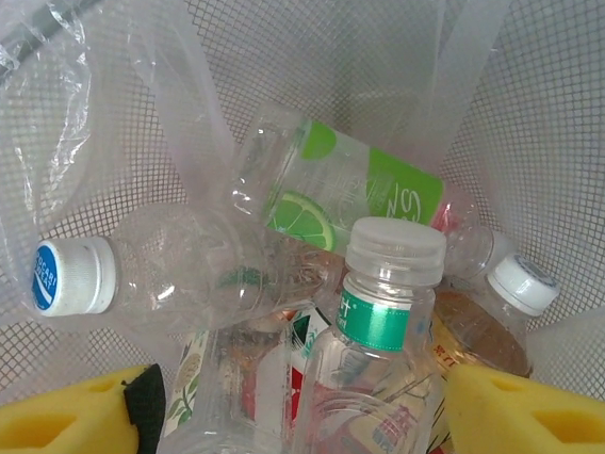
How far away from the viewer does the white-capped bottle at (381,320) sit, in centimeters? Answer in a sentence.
Along the camera's viewing axis, the white-capped bottle at (381,320) is 16.8 cm out.
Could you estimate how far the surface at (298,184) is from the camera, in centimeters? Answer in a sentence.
Along the camera's viewing axis, the surface at (298,184) is 19.5 cm out.
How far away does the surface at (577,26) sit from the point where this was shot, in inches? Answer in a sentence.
The surface at (577,26) is at a depth of 5.5 in.
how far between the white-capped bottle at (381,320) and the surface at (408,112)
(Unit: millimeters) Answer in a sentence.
The segment joining the white-capped bottle at (381,320) and the surface at (408,112) has a length of 111 mm.
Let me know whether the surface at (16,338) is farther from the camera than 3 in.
yes
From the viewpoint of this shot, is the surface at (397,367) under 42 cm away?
yes
